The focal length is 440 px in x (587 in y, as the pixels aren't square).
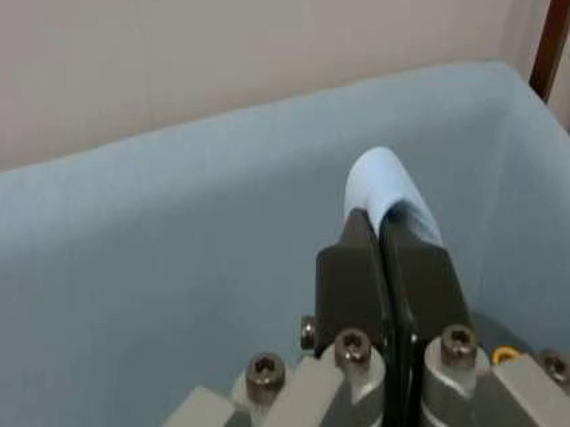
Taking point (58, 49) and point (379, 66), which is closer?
point (58, 49)

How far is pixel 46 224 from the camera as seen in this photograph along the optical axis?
1.609ft

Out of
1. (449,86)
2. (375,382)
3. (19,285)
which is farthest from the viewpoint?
(449,86)

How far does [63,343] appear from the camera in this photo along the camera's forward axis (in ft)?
1.724

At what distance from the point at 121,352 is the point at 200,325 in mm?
100

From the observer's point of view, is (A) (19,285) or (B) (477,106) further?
(B) (477,106)

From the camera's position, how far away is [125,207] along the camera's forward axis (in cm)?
51.9

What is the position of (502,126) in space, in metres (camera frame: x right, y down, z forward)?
(0.390, -0.117, 0.751)

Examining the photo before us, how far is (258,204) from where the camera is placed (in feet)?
1.916

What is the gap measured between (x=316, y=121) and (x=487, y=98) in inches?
13.19

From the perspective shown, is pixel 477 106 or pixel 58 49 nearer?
pixel 58 49

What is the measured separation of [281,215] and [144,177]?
0.178 meters

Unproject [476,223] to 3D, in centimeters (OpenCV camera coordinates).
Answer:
(37.0, 1.4, 80.8)

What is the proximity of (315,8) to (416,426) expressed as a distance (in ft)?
2.041

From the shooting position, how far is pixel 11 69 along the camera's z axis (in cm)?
51.4

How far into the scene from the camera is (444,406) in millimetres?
89

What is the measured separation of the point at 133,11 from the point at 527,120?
635 mm

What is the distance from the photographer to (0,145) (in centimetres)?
53.8

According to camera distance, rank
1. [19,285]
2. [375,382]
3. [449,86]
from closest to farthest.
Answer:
1. [375,382]
2. [19,285]
3. [449,86]

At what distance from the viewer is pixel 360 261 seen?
0.392 ft

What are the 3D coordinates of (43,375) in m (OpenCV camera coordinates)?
(-0.278, 0.141, 0.530)

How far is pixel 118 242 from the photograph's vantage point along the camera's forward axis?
0.520m

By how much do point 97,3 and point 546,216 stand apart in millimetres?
703
